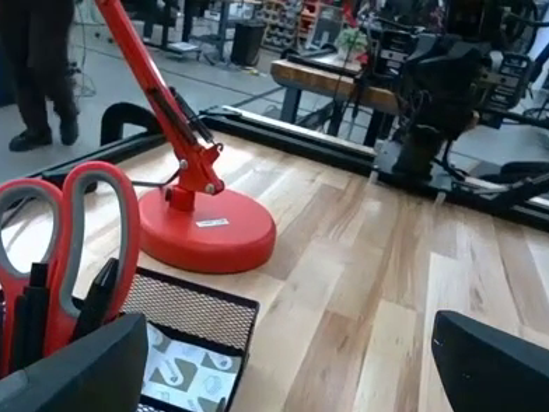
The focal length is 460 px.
Prompt: How far do the fingertips need to slide left or right to match up with the small white-grey patterned packet at pixel [182, 377]? [millimetres]
Response: Left: 59 mm.

Prompt: Tool tip moves 100 mm along its heading. Still short of the small white-grey patterned packet at pixel [182, 377] afterwards?
Response: Yes.

Prompt: Give the up/down error between the gripper's forward axis and the small white-grey patterned packet at pixel [182, 377], measured in the wrist camera view. [millimetres]
Response: Down: 118 mm.

